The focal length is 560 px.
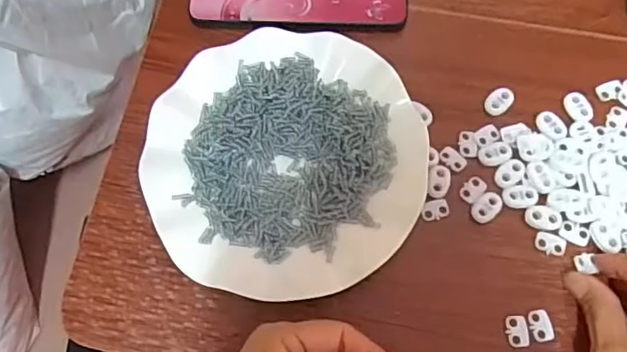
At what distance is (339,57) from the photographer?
15.65 inches

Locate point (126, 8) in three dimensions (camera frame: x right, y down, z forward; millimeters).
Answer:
(-238, -213, 694)

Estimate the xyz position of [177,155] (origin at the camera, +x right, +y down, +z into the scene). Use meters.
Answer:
(-0.093, -0.014, 0.377)

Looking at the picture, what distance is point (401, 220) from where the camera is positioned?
0.361 meters

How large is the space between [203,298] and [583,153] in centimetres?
26.9

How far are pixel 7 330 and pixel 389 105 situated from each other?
0.687 m

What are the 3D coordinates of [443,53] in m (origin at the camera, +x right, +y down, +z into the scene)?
(0.097, -0.092, 0.421)

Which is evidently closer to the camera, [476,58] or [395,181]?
[395,181]

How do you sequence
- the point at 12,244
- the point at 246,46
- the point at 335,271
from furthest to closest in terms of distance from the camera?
1. the point at 12,244
2. the point at 246,46
3. the point at 335,271

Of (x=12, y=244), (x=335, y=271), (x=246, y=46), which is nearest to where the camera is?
(x=335, y=271)

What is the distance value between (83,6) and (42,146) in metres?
0.219

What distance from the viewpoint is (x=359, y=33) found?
0.420 metres

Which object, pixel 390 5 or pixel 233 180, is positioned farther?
pixel 390 5

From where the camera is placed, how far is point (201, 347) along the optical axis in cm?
35.6

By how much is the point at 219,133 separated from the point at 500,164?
0.632 feet

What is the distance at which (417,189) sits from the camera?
36.7 centimetres

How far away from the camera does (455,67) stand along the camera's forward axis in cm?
41.7

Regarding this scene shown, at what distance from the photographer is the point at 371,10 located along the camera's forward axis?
16.48 inches

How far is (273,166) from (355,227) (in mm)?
71

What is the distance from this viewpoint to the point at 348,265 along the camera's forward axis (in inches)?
13.90

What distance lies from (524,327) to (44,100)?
617mm

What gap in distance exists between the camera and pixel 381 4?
0.420m

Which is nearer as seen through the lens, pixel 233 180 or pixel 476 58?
pixel 233 180
